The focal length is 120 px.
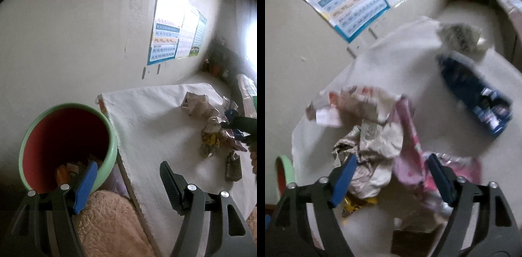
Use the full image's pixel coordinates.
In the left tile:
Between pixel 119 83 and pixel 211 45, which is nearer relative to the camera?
pixel 119 83

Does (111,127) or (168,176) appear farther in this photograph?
(111,127)

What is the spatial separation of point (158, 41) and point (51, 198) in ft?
2.703

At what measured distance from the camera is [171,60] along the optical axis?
2.788ft

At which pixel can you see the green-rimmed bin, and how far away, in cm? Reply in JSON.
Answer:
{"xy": [112, 146], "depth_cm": 21.9}

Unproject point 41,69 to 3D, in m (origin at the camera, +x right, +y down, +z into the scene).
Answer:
(-0.273, -0.189, 0.276)

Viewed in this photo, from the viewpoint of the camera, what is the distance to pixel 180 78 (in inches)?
48.95

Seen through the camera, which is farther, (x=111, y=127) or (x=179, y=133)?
(x=179, y=133)

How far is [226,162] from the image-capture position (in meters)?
0.247

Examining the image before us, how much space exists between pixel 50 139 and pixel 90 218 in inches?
10.62

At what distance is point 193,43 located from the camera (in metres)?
0.955

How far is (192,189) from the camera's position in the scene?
67mm

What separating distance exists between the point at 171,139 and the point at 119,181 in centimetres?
15.5

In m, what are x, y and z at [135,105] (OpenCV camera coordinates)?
(0.020, -0.068, 0.348)

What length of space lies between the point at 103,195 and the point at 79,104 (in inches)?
8.64

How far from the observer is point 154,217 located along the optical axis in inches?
6.71

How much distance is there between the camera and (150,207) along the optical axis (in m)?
0.183

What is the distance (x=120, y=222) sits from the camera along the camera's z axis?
14.0cm
